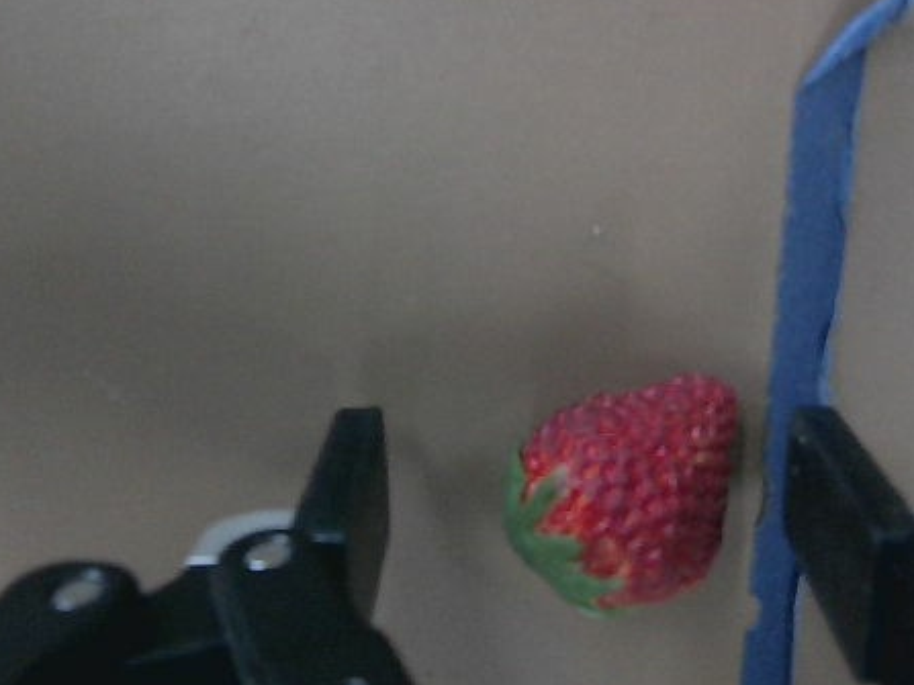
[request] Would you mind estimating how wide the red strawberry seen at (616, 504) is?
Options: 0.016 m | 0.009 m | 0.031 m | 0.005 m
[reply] 0.031 m
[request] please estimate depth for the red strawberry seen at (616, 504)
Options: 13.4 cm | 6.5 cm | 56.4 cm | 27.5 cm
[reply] 13.4 cm
